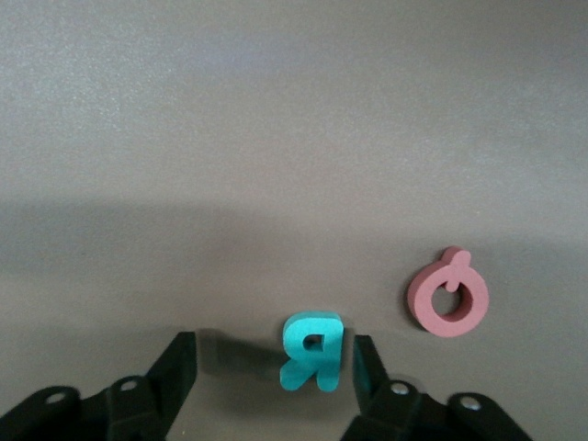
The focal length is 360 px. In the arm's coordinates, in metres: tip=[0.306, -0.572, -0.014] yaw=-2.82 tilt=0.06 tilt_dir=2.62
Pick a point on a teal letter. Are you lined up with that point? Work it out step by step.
Teal letter: pixel (313, 357)
Where the gripper would land: (274, 358)
Error right in the picture ≈ 0.017 m
Error up in the picture ≈ 0.007 m
Picture right, in the arm's axes = (cos(yaw), sin(yaw)) = (cos(-2.82), sin(-2.82)) = (-0.949, -0.316)
Picture up, in the arm's axes = (-sin(yaw), cos(yaw)) = (0.316, -0.949)
Move = error right × picture right + error up × picture up = 0.017 × (-0.949, -0.316) + 0.007 × (0.316, -0.949) = (-0.014, -0.012) m
Goal = tip + move = (0.306, -0.572) + (-0.014, -0.012) = (0.292, -0.584) m
Distance to move = √((-0.014)² + (-0.012)²) = 0.018 m
Lined up (within 0.02 m)? 0.018 < 0.02, so yes
